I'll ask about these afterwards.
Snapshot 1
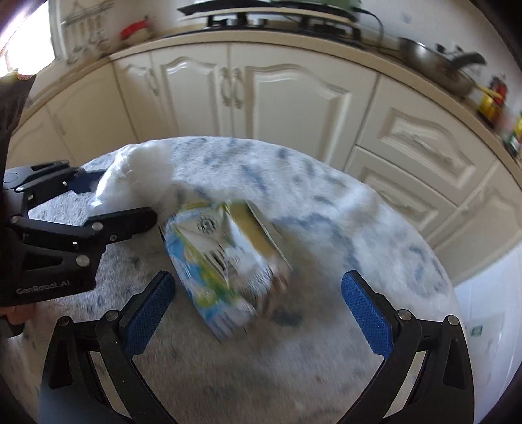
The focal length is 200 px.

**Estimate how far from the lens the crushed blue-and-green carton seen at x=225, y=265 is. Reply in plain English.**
Approximately 98 mm.

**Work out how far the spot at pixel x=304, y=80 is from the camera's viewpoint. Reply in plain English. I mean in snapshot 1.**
Approximately 407 mm.

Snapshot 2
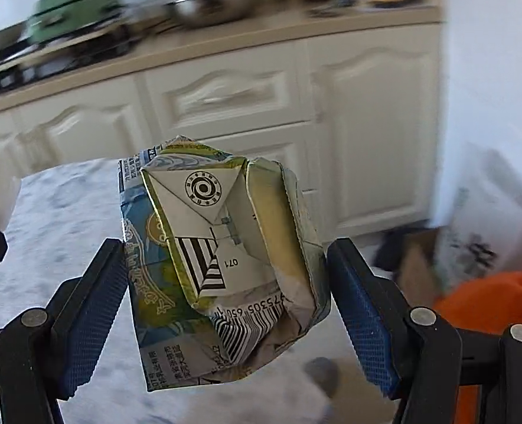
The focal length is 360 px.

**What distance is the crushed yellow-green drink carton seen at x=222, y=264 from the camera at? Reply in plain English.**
I'd say 99 mm.

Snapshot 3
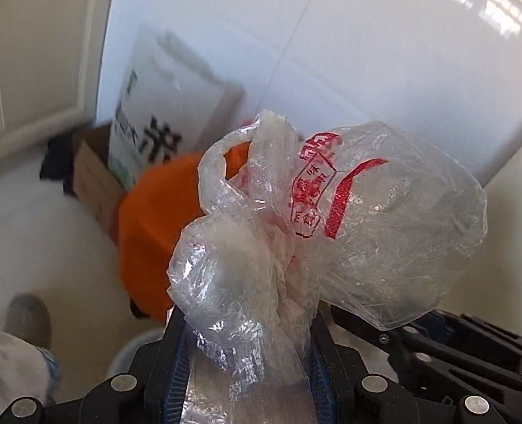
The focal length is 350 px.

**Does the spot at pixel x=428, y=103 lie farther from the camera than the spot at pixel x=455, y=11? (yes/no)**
yes

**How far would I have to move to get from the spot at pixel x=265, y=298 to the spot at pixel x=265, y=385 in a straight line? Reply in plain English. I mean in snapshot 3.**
Estimated: 26 mm.

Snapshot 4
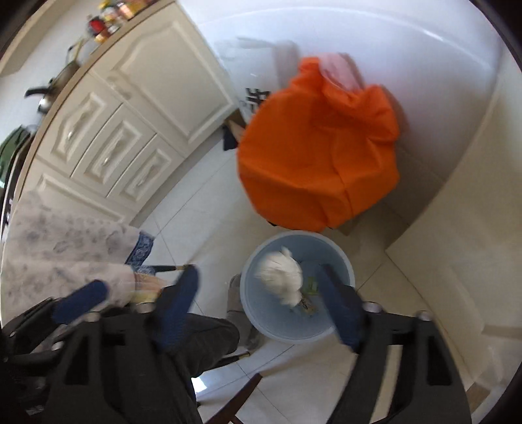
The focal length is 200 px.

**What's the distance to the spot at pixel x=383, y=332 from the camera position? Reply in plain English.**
Looks like 53 mm.

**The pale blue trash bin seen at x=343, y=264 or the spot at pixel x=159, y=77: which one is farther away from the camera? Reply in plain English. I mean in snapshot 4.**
The spot at pixel x=159, y=77 is further.

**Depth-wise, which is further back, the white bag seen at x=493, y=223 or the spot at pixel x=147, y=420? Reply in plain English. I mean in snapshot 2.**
The white bag seen at x=493, y=223 is further away.

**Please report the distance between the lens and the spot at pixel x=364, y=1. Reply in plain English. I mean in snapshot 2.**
Close to 831 mm.

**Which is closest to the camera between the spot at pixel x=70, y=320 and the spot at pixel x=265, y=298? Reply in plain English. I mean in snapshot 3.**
The spot at pixel x=265, y=298 is nearer the lens.

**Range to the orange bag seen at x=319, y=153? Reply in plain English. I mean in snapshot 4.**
Its depth is about 374 mm.

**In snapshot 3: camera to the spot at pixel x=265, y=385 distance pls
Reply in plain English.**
Depth: 94 mm.

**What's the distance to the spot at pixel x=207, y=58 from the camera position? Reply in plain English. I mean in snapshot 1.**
Somewhere near 465 mm.

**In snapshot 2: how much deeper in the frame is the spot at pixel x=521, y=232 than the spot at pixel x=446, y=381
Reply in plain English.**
The spot at pixel x=521, y=232 is farther by 505 mm.

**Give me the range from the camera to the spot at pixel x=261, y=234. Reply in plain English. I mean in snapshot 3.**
I'd say 104 mm.

